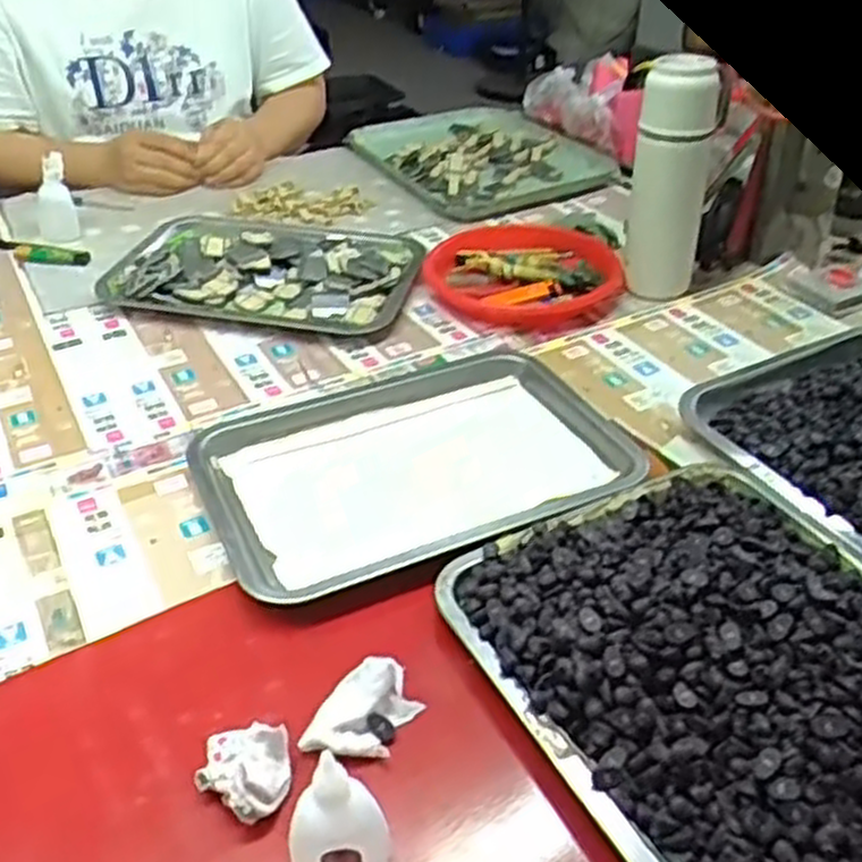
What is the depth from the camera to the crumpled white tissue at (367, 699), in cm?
50.3
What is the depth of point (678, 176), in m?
0.842
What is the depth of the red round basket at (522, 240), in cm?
95.4
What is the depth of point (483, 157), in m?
1.213
